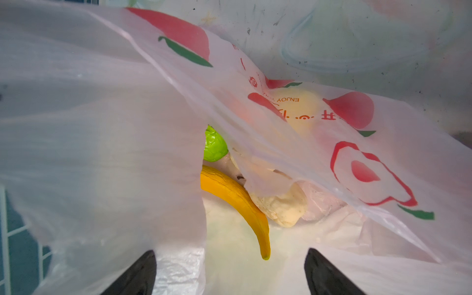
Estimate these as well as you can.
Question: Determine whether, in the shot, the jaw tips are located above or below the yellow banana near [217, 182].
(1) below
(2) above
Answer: 1

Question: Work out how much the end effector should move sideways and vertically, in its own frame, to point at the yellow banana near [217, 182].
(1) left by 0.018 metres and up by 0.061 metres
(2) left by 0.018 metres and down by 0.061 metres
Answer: 2

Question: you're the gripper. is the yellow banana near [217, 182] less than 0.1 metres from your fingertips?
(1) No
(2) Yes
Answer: 1

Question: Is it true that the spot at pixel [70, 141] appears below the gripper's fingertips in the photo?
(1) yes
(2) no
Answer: 2

